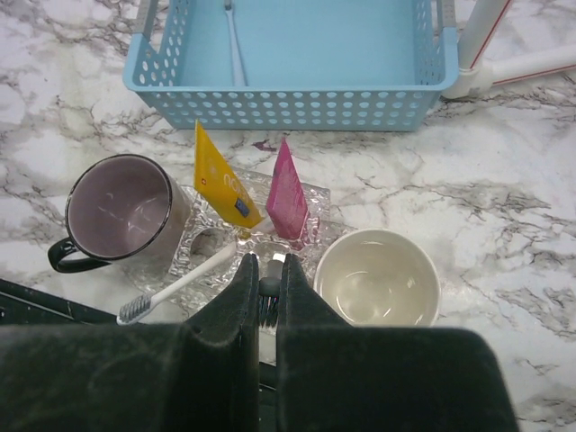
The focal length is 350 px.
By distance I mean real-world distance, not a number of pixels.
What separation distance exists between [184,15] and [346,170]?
27.0 cm

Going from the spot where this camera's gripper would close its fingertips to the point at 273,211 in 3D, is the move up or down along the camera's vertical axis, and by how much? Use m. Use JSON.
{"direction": "up", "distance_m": 0.024}

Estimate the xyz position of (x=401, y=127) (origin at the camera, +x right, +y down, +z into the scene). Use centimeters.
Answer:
(11.2, -9.2, 35.5)

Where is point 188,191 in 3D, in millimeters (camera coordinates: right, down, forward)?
(-108, -29, 374)

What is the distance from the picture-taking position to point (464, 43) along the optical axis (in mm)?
303

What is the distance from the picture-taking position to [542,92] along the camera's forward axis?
1.202 feet

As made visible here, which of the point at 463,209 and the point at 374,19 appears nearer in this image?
the point at 463,209

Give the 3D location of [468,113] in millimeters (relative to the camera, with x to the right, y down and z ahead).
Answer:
(187, -110, 368)

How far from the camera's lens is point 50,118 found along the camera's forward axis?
42.2cm

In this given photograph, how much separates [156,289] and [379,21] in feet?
1.276

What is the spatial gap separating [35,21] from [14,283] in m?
0.354

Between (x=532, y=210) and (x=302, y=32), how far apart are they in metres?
0.314

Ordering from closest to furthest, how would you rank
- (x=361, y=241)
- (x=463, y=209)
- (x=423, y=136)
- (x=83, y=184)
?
1. (x=361, y=241)
2. (x=83, y=184)
3. (x=463, y=209)
4. (x=423, y=136)

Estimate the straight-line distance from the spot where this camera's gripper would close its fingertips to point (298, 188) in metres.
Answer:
0.101

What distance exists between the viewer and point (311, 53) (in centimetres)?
40.7

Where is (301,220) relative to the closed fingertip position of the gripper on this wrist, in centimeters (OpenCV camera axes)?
(1.3, -1.8, 10.8)

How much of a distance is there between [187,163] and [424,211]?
0.827 feet

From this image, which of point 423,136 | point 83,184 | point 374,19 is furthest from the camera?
point 374,19

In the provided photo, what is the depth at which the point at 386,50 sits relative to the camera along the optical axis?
397 millimetres

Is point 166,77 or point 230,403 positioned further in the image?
point 166,77

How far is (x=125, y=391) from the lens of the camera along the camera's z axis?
0.104 ft

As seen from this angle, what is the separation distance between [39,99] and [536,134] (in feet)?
1.872

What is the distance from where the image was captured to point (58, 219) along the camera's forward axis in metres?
0.382

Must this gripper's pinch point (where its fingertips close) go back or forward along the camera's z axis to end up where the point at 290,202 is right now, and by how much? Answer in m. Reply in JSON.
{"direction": "forward", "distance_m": 0.080}

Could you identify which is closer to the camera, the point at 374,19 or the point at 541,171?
the point at 541,171

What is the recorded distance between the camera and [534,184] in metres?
0.340

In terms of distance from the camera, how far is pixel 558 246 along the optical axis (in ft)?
1.053
